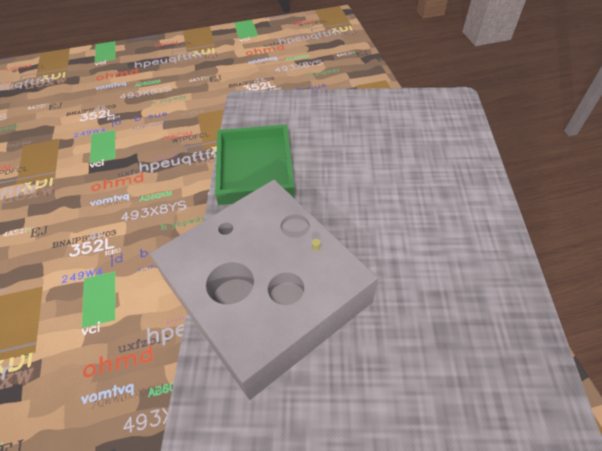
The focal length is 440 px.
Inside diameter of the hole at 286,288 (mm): 23
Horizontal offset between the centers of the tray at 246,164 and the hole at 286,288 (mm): 144
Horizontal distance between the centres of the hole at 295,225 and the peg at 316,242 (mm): 24
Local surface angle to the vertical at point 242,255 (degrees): 90
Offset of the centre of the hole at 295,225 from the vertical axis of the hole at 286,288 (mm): 50
